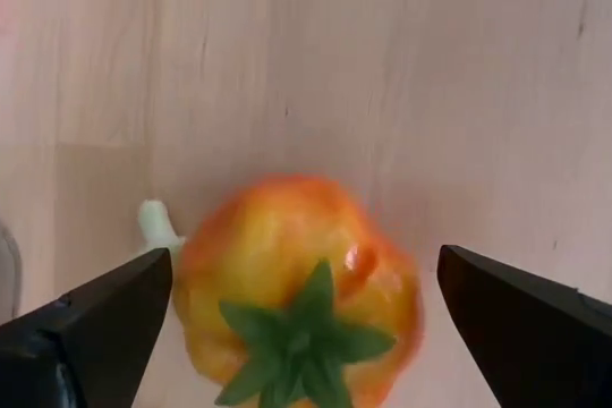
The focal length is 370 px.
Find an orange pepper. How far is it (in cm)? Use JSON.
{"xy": [292, 222], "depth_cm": 9.7}
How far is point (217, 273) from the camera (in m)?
0.099
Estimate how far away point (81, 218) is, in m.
0.169
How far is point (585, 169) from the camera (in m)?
0.139
